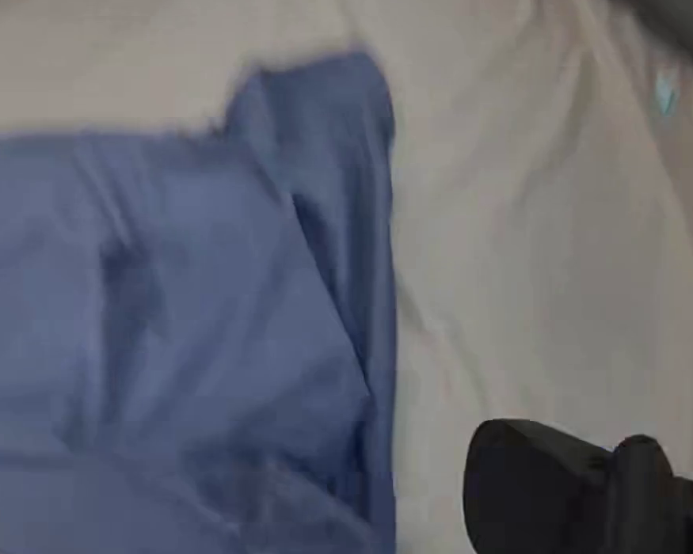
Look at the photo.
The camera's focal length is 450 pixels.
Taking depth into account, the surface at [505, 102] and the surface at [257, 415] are 0.39 m apart.
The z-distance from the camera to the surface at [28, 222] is 0.37 m.
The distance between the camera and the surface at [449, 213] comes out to 0.37 m.
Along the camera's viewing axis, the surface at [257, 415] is 0.29 m out.
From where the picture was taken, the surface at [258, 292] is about 0.33 m away.
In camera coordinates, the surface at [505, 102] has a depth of 0.44 m.
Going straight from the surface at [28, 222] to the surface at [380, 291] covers 0.35 m.
